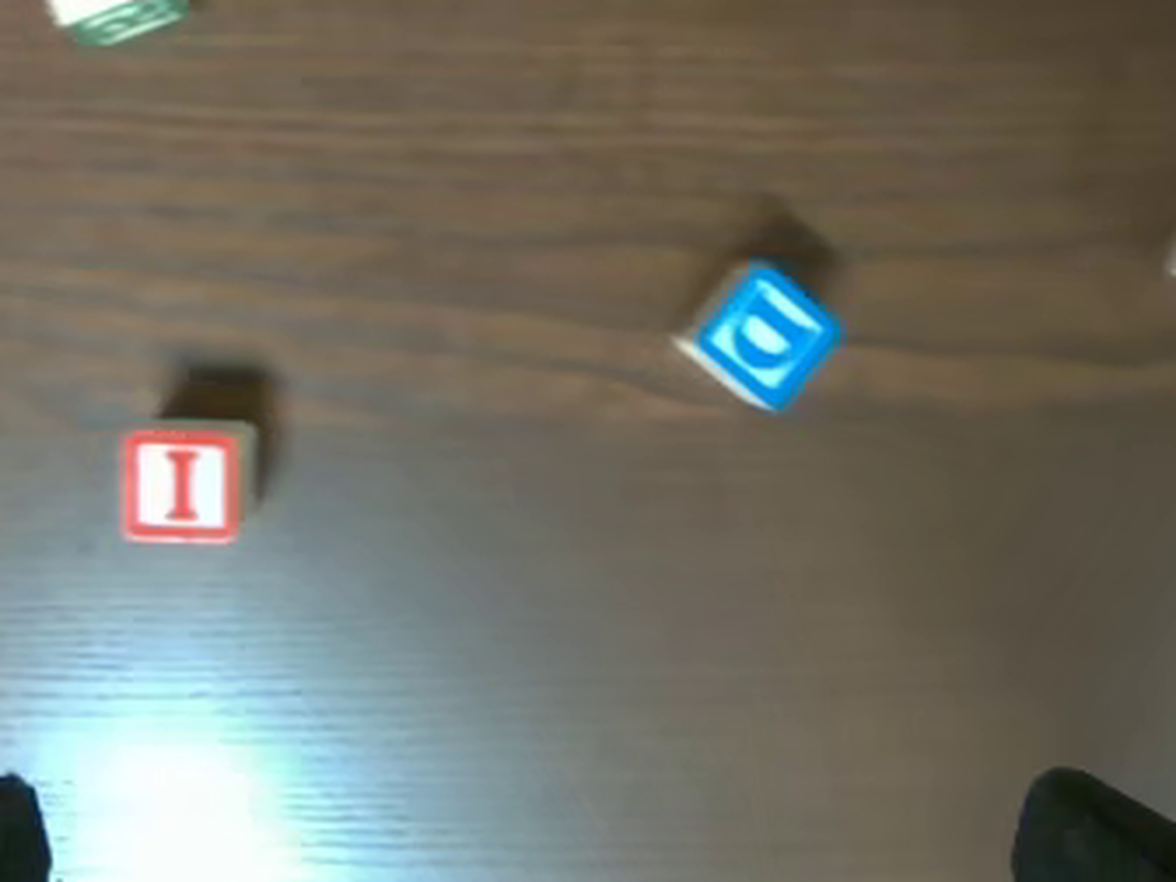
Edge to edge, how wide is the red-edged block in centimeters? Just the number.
3.4
